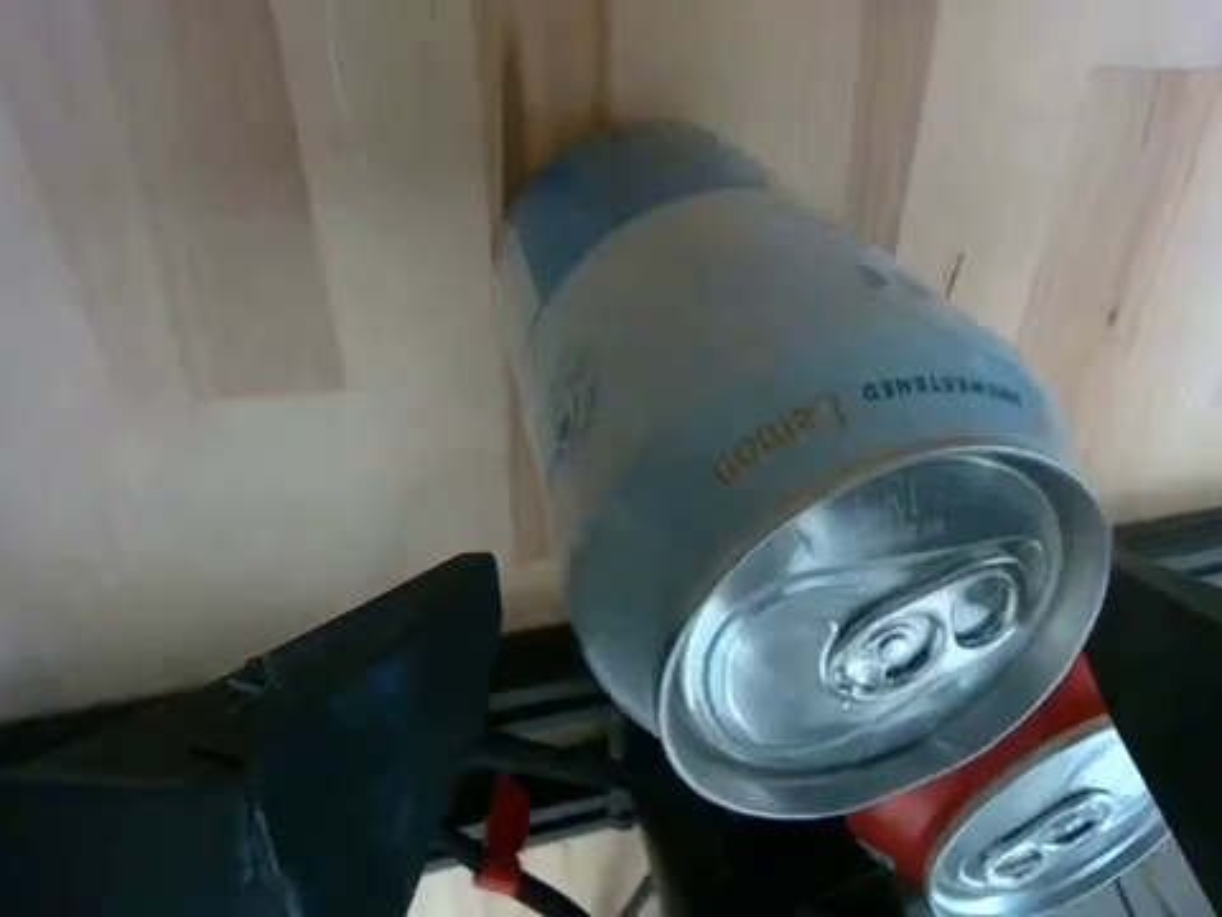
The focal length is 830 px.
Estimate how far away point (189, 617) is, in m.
0.198
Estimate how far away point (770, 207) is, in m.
0.116
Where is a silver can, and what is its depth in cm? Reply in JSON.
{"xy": [759, 485], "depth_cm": 7.3}
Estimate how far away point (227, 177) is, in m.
0.149
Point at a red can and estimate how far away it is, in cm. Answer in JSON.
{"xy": [1055, 829], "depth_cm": 14.7}
